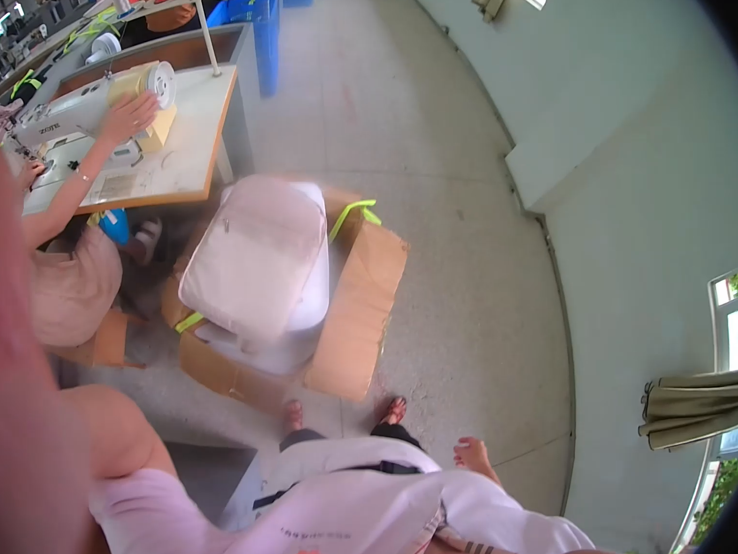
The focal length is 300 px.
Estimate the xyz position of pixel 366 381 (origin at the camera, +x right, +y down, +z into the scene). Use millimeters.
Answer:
(-2, 319, 875)

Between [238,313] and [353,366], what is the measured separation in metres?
0.391

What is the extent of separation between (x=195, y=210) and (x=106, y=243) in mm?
513

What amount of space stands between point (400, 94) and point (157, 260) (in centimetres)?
184.2

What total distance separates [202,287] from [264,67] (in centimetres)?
191.6

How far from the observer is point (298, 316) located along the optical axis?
641mm

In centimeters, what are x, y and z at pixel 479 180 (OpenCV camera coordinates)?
(69.6, -58.6, 169.1)

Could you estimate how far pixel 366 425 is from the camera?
1187 mm

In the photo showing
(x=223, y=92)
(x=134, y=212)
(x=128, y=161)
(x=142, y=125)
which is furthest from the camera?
(x=134, y=212)

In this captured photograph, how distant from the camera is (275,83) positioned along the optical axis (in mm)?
1672

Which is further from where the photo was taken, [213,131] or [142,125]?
[213,131]

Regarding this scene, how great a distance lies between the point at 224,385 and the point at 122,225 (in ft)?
2.057

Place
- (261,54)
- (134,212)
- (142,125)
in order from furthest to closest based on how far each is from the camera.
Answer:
(261,54), (134,212), (142,125)

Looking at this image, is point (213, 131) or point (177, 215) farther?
point (177, 215)

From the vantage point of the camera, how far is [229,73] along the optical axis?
0.712 meters

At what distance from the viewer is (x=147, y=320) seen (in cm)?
109.6

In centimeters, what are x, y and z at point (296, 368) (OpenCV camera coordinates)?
(-22.2, 28.7, 88.5)

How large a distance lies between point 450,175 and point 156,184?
61.40 inches

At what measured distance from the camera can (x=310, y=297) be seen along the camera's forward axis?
65.4 cm

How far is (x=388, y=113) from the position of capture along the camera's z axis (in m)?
1.771

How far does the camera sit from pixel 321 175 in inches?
59.81

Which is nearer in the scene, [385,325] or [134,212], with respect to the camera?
[385,325]

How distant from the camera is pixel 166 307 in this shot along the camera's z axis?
80.8 cm
